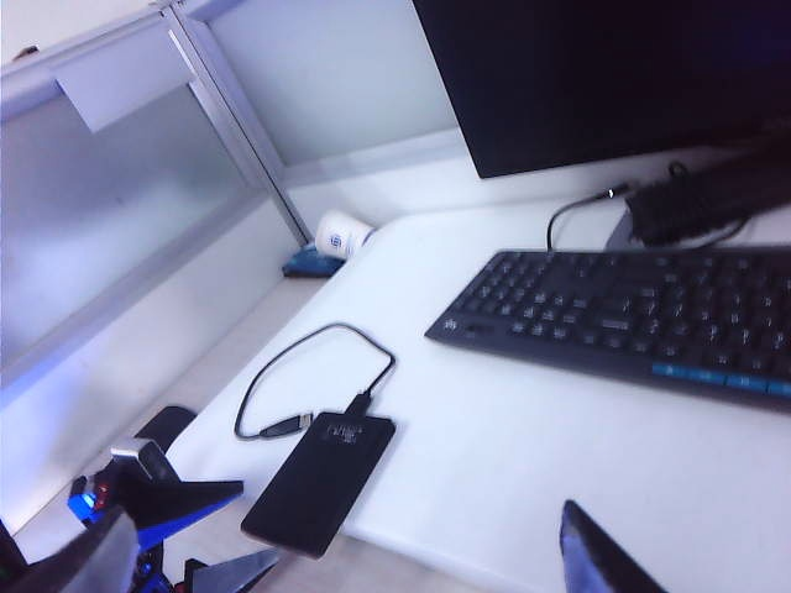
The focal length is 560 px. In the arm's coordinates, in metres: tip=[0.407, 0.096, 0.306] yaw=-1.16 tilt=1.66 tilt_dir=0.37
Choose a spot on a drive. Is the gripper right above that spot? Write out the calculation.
Drive: at (319, 482)
Going straight down, the gripper lands: below the picture
Offset right in the picture ≈ -0.149 m
Offset up in the picture ≈ 0.251 m
Picture right, in the arm's axes = (cos(yaw), sin(yaw)) = (cos(-1.16), sin(-1.16)) = (0.399, -0.917)
Picture up, in the arm's axes = (-sin(yaw), cos(yaw)) = (0.917, 0.399)
Move = offset right × picture right + offset up × picture up = -0.149 × (0.399, -0.917) + 0.251 × (0.917, 0.399) = (0.171, 0.237) m
Target = tip + move = (0.407, 0.096) + (0.171, 0.237) = (0.578, 0.333) m
Length of the move = √(0.171² + 0.237²) = 0.292 m
Lined up (within 0.02 m)? 0.292 ≥ 0.02, so no
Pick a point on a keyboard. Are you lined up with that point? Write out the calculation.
Keyboard: at (630, 309)
Going straight down, the gripper lands: below the picture
Offset right in the picture ≈ 0.114 m
Offset up in the picture ≈ 0.311 m
Picture right, in the arm's axes = (cos(yaw), sin(yaw)) = (cos(-1.16), sin(-1.16)) = (0.399, -0.917)
Picture up, in the arm's axes = (-sin(yaw), cos(yaw)) = (0.917, 0.399)
Move = offset right × picture right + offset up × picture up = 0.114 × (0.399, -0.917) + 0.311 × (0.917, 0.399) = (0.331, 0.020) m
Target = tip + move = (0.407, 0.096) + (0.331, 0.020) = (0.738, 0.116) m
Length of the move = √(0.331² + 0.020²) = 0.332 m
Lined up (within 0.02 m)? 0.332 ≥ 0.02, so no
